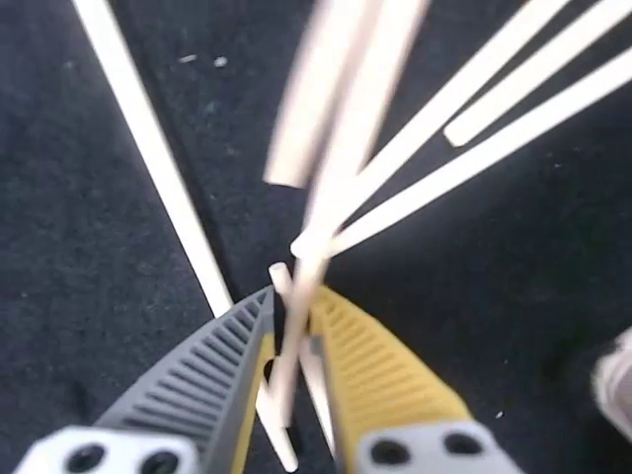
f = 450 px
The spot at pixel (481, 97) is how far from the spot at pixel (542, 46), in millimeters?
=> Approximately 16 mm.
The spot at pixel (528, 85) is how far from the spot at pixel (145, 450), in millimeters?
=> Approximately 108 mm.
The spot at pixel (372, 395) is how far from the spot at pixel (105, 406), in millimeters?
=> Approximately 96 mm.
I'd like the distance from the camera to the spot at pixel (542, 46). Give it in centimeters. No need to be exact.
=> Somewhere near 10 cm.
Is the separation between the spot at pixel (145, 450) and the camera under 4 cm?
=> No
